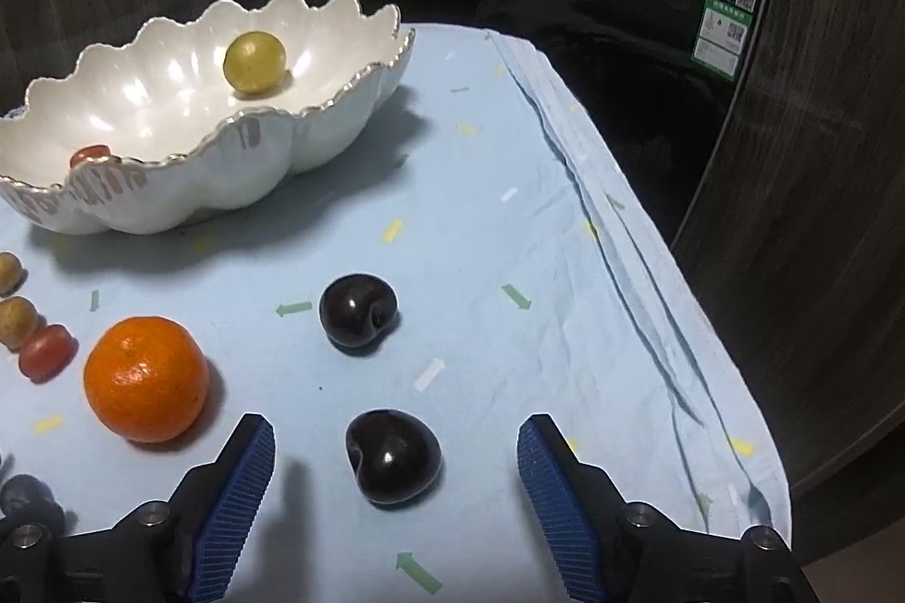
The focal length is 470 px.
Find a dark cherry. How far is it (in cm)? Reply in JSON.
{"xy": [395, 455], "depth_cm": 12.3}
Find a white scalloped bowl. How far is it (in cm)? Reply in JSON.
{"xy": [168, 116], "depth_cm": 31.5}
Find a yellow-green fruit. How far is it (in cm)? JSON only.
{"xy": [256, 58], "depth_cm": 29.2}
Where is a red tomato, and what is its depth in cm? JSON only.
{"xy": [46, 352], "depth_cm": 15.8}
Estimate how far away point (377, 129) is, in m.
0.283
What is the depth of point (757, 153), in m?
0.297
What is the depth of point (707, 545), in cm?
6.2
